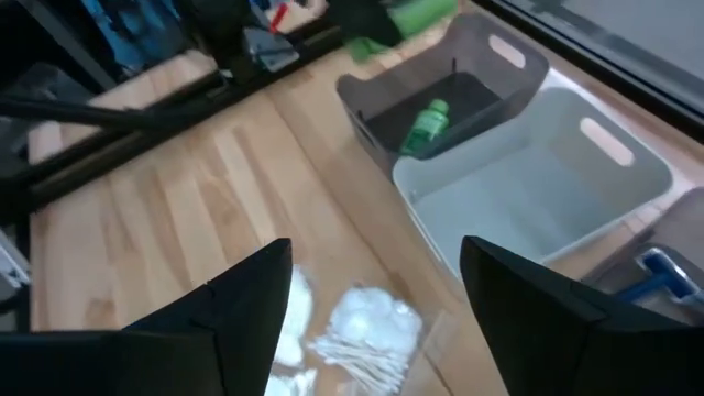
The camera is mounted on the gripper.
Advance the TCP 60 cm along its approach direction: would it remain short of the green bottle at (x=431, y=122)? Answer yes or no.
No
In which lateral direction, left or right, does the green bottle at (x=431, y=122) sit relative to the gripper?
The answer is right.
